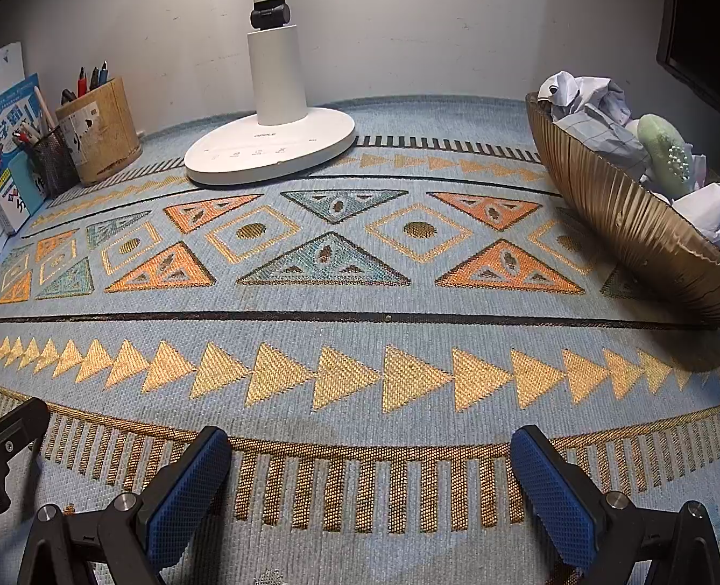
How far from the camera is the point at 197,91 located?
31.9 centimetres

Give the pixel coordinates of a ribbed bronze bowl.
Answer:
[650, 238]

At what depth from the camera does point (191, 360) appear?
0.132 metres

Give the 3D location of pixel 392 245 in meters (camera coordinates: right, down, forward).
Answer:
(0.018, -0.026, 0.179)

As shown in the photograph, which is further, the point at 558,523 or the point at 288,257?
the point at 288,257

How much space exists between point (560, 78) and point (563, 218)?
0.107 meters

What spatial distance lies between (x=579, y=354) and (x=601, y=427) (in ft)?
0.120

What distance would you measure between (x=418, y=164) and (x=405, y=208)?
6.8 centimetres

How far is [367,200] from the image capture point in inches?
8.28

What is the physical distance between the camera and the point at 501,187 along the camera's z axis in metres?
0.227

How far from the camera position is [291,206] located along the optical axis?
0.686 feet

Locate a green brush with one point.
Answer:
(666,155)

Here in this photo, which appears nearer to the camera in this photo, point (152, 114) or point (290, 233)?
point (290, 233)

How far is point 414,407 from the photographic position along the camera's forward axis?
116 mm

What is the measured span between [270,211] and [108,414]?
0.501 feet

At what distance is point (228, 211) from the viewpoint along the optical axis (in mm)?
212

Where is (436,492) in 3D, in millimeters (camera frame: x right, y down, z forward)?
(25, 66, 93)

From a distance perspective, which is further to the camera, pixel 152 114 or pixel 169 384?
pixel 152 114

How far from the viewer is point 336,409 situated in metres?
0.116
